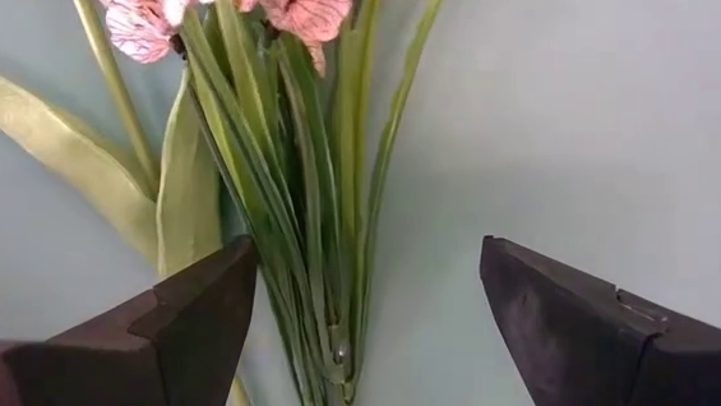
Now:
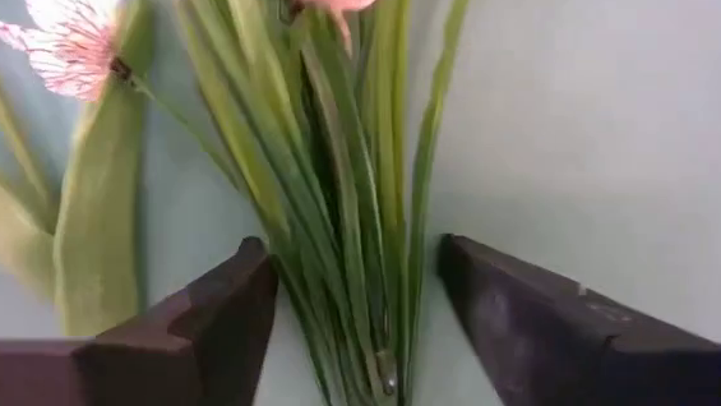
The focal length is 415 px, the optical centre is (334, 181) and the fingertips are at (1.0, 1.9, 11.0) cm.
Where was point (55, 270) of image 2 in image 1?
[157, 235]
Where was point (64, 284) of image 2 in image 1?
[164, 248]
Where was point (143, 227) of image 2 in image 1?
[225, 198]
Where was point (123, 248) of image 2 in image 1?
[210, 214]
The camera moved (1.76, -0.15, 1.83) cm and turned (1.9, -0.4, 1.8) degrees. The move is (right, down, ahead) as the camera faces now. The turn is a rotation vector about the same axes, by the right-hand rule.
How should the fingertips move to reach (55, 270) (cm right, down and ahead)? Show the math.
Same point in image 1: (157, 235)
Lens distortion: small
Corrected for the turn = (157, 235) rotated by (-1.9, 0.4, -1.8) degrees = (162, 254)
Shift in x = 162 - 55 = 107 px
Pixels from centre = 162 - 334 = -172 px
Depth = (focal length × move right - pixels from centre × move ahead) / shift = (415 × 1.76 - (-172) × 1.83) / 107 = (730.4 - (-314.76)) / 107 = 1045.16 / 107 = 9.8 cm
Right of the camera = (x - centre x) × depth / focal length = (55 - 334) × 9.8 / 415 = -6.6 cm
Down from the camera = (y - centre y) × depth / focal length = (270 - 181) × 9.8 / 415 = 2.1 cm
Offset = (right, down, depth) - fingertips = (-6.6, 2.1, 9.8) - (1.0, 1.9, 11.0) = (-7.6, 0.2, -1.2) cm
Between the fingers? no
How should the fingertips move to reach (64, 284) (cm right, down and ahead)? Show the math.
Same point in image 1: (164, 248)
Lens distortion: small
Corrected for the turn = (164, 248) rotated by (-1.9, 0.4, -1.8) degrees = (169, 267)
Shift in x = 169 - 64 = 105 px
Pixels from centre = 169 - 334 = -165 px
Depth = (focal length × move right - pixels from centre × move ahead) / shift = (415 × 1.76 - (-165) × 1.83) / 105 = (730.4 - (-301.95)) / 105 = 1032.35 / 105 = 9.8 cm
Right of the camera = (x - centre x) × depth / focal length = (64 - 334) × 9.8 / 415 = -6.4 cm
Down from the camera = (y - centre y) × depth / focal length = (284 - 181) × 9.8 / 415 = 2.4 cm
Offset = (right, down, depth) - fingertips = (-6.4, 2.4, 9.8) - (1.0, 1.9, 11.0) = (-7.4, 0.5, -1.2) cm
Between the fingers? no
